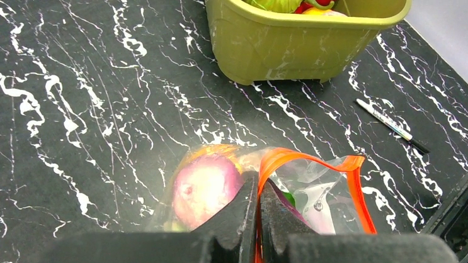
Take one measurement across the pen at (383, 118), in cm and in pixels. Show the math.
Actual size ~ 16.3 cm
Endpoints: (357, 98), (428, 152)
Size in pixels = sqrt((428 - 357)**2 + (152 - 98)**2) = 89 px
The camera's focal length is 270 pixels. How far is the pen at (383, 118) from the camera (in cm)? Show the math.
Distance from the camera = focal length * actual size / size in pixels = 270 * 16.3 / 89 = 49.4 cm
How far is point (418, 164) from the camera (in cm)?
48.5
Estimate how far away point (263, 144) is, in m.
0.427
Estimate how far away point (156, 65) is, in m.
0.430
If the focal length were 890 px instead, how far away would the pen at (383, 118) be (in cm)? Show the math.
Distance from the camera = focal length * actual size / size in pixels = 890 * 16.3 / 89 = 163.0 cm
